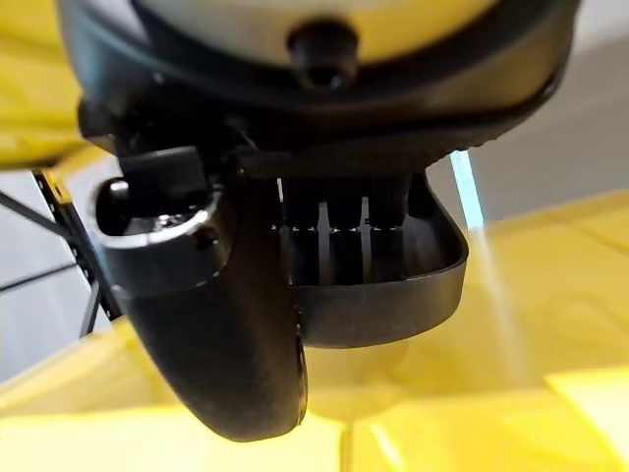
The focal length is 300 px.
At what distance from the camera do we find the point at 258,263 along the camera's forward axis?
68 millimetres

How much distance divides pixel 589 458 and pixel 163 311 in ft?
0.467

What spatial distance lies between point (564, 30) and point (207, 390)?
0.316 feet

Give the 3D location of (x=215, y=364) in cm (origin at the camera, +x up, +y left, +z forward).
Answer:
(-2.7, 2.2, 6.8)

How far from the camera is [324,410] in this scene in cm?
16.2

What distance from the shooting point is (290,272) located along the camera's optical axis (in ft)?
0.368

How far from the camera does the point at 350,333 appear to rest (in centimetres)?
9.8

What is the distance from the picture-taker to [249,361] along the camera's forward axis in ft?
0.229

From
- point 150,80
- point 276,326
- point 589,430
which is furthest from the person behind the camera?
point 589,430

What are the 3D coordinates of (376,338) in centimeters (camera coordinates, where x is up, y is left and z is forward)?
(-3.0, -2.1, 9.9)

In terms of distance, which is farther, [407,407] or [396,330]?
[407,407]

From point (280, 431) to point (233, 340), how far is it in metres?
0.039

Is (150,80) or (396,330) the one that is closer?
(150,80)

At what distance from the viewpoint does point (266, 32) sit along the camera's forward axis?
0.043 meters

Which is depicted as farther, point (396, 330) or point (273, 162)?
point (396, 330)

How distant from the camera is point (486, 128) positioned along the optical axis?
0.181ft

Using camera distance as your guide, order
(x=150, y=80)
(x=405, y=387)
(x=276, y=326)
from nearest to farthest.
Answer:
(x=150, y=80) → (x=276, y=326) → (x=405, y=387)

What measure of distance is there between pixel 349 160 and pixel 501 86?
0.029m

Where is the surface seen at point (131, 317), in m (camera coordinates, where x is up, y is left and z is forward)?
(-0.014, 0.038, 0.062)

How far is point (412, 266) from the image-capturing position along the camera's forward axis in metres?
0.131

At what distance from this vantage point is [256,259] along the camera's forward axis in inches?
2.66

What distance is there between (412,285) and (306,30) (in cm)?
7.4
